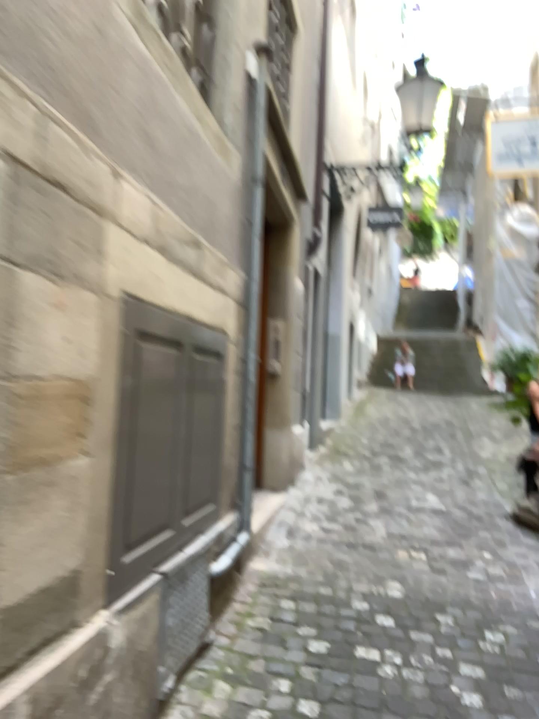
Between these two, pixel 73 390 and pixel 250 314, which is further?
pixel 250 314

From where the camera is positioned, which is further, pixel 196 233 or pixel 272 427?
pixel 272 427

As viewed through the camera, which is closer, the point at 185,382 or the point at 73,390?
the point at 73,390

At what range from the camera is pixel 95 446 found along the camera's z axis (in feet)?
5.16

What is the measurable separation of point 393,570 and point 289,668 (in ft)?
3.77

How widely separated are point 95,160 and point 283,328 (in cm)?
341

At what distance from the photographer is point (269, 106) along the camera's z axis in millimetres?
3684

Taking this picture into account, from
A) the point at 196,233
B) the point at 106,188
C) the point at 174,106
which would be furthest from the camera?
the point at 196,233

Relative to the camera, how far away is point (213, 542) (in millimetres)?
2662

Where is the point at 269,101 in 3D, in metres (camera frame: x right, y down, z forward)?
(-0.01, -1.55, 3.66)

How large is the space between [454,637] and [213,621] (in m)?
1.04

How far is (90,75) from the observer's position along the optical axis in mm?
1521

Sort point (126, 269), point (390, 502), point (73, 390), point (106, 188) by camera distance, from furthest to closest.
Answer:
1. point (390, 502)
2. point (126, 269)
3. point (106, 188)
4. point (73, 390)

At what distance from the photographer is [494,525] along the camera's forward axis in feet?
13.7

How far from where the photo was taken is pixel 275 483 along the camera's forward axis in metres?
4.75

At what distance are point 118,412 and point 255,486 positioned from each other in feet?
10.0

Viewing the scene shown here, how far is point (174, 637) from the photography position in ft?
7.02

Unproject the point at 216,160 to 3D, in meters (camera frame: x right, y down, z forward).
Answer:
(-0.24, -0.88, 2.70)

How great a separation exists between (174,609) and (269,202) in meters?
3.22

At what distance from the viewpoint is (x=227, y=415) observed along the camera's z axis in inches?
114

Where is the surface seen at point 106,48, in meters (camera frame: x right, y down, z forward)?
(-0.43, -0.82, 1.61)

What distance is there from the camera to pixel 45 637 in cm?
136

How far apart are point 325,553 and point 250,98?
2553 millimetres
